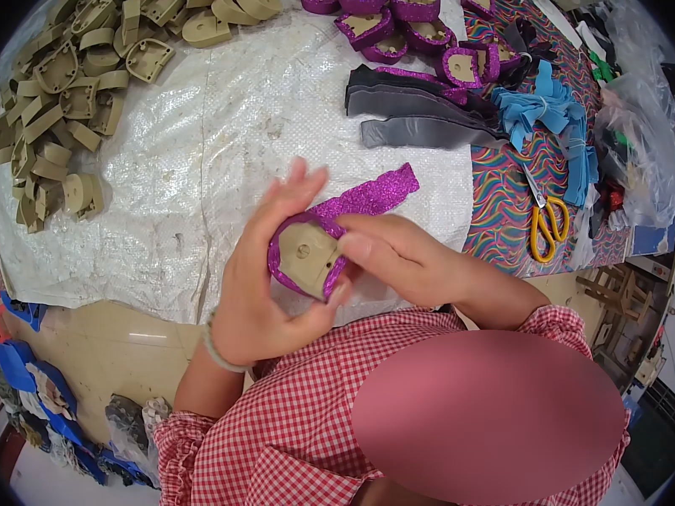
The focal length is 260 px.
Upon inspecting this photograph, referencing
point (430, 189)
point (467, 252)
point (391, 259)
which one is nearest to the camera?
point (391, 259)

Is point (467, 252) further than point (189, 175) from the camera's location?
Yes

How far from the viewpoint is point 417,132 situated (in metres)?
0.249

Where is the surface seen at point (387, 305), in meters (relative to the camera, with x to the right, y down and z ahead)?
(0.057, 0.061, 0.290)

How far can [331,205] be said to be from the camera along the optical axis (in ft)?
0.881

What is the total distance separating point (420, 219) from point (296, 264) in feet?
0.552

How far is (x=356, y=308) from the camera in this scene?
0.905ft

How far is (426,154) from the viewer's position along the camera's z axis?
10.56 inches

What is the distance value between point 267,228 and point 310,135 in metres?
0.152

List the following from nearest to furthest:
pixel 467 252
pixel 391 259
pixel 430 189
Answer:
pixel 391 259, pixel 430 189, pixel 467 252

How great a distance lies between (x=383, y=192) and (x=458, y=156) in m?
0.109

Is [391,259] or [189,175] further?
[189,175]

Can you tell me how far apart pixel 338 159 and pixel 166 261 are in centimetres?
23.2

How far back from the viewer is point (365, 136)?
0.252m

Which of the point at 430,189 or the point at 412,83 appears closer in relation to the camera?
the point at 412,83

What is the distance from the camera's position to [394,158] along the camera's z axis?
0.267 m

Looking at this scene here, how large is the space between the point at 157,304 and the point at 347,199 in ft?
0.856

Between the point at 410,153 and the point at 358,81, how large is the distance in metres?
0.098

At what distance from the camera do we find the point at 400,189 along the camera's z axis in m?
0.272

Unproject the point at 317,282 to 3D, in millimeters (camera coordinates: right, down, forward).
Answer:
(-13, 20, 172)

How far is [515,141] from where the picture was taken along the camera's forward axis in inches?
10.46

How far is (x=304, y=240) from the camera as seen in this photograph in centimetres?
15.9

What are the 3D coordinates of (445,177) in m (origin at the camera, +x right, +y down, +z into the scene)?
(0.125, -0.088, 0.273)
